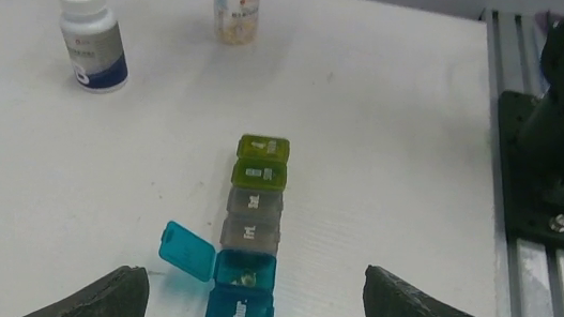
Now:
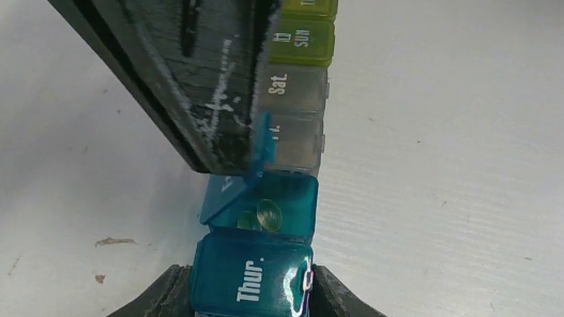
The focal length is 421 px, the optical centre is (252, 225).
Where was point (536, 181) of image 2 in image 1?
[404, 260]
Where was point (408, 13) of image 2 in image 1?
[344, 151]
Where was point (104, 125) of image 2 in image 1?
[151, 204]
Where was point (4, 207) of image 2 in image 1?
[88, 247]
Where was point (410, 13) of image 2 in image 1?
[346, 152]
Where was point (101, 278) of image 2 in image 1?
hidden
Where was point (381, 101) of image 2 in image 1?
[320, 205]
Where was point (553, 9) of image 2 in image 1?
[433, 158]
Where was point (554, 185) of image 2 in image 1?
[414, 264]
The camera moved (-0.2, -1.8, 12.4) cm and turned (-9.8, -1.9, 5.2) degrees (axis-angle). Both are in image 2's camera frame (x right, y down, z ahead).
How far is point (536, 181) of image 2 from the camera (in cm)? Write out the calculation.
Match in image 1: (404, 260)
Lens distortion: small
Without the rotation = (404, 260) rotated by (9.8, 1.9, -5.2) degrees = (420, 173)
Disparity in x = 420 - 536 = -116 px
Pixels from centre = 420 - 252 = 168 px
Depth = (focal length * move right - pixels from centre * move ahead) / disparity = (421 * (-0.2) - 168 * 12.4) / (-116) = (-84.2 - 2083.2) / (-116) = -2167.4 / (-116) = 18.7 cm
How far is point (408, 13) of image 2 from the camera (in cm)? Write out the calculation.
Match in image 1: (344, 151)
Lens distortion: small
Without the rotation = (344, 151) rotated by (9.8, 1.9, -5.2) degrees = (353, 64)
Disparity in x = 353 - 408 = -55 px
Pixels from centre = 353 - 252 = 101 px
Depth = (focal length * move right - pixels from centre * move ahead) / disparity = (421 * (-0.2) - 101 * 12.4) / (-55) = (-84.2 - 1252.4) / (-55) = -1336.6 / (-55) = 24.3 cm
